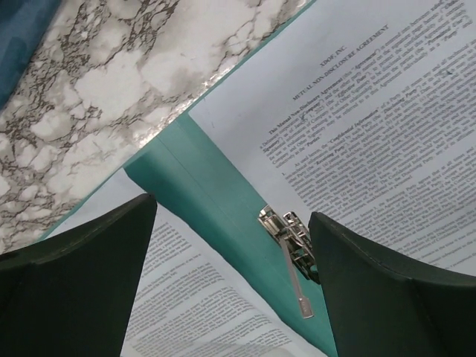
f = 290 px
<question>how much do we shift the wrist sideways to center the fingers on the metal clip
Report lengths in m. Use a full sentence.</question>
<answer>Seen from the wrist camera, the metal clip is offset from the fingertips by 0.049 metres right.</answer>
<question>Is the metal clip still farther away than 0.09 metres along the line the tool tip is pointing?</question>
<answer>No</answer>
